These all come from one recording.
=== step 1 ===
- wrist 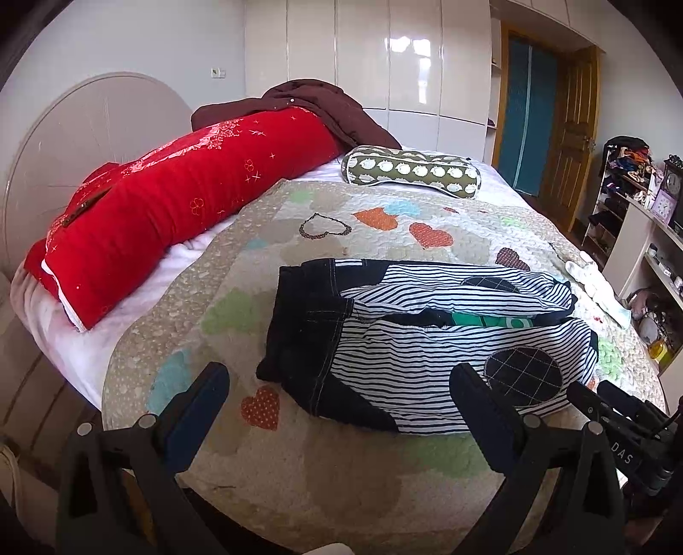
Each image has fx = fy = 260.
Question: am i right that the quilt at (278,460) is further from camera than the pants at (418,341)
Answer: nope

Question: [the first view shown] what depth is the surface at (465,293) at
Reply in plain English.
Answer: The surface at (465,293) has a depth from the camera of 29.9 centimetres.

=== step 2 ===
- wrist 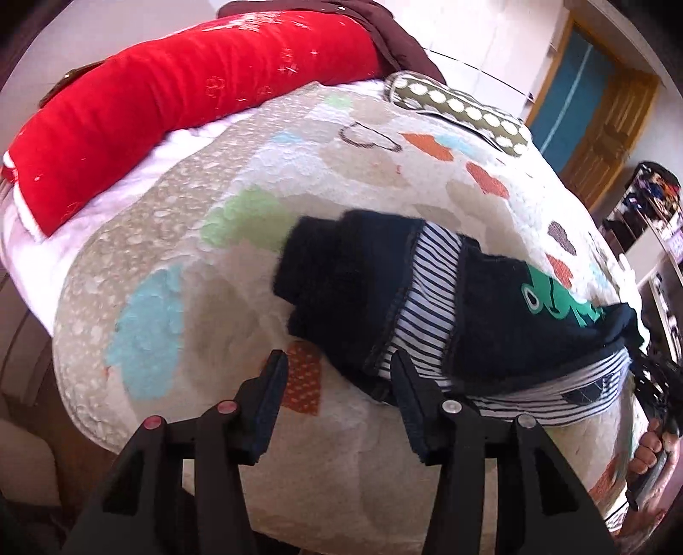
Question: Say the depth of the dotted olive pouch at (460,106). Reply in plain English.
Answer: The camera sees the dotted olive pouch at (460,106) at a depth of 48.7 centimetres.

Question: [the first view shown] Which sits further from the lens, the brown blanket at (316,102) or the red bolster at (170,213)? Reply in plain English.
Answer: Of the red bolster at (170,213) and the brown blanket at (316,102), the one farther from the camera is the brown blanket.

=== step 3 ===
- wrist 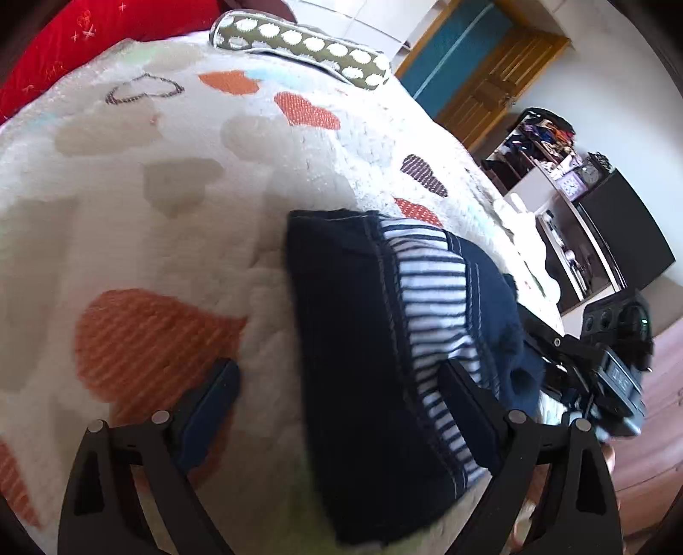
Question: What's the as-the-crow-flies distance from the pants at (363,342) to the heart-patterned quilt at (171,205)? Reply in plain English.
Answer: distance from the pants at (363,342) to the heart-patterned quilt at (171,205) is roughly 13.2 centimetres

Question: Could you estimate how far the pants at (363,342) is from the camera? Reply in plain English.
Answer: Measured from the camera, the pants at (363,342) are 11.0 centimetres away.

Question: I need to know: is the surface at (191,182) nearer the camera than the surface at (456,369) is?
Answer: nope

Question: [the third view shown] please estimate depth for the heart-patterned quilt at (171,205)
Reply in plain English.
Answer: The z-distance from the camera to the heart-patterned quilt at (171,205) is 12.7 centimetres.

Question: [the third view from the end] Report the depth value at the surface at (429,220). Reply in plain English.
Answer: From where the picture was taken, the surface at (429,220) is about 52.4 centimetres away.

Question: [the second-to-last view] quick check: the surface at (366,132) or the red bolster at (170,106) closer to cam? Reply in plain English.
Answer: From the camera's viewpoint, the closer of the surface at (366,132) and the red bolster at (170,106) is the red bolster at (170,106).

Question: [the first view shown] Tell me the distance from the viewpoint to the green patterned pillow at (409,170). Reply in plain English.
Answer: The estimated depth of the green patterned pillow at (409,170) from the camera is 67.3 centimetres.

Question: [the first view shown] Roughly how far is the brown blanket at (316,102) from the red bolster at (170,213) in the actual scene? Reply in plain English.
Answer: The red bolster at (170,213) lies at a distance from the brown blanket at (316,102) of about 68.8 centimetres.

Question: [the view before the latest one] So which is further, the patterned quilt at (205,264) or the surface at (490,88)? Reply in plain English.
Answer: Given the patterned quilt at (205,264) and the surface at (490,88), the farther one from the lens is the surface at (490,88).

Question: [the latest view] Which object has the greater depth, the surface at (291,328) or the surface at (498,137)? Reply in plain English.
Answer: In terms of distance to the camera, between the surface at (291,328) and the surface at (498,137) the larger belongs to the surface at (498,137).

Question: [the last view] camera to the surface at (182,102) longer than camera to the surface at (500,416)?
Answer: yep

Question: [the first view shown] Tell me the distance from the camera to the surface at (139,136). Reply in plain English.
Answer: The camera sees the surface at (139,136) at a depth of 94.9 centimetres.

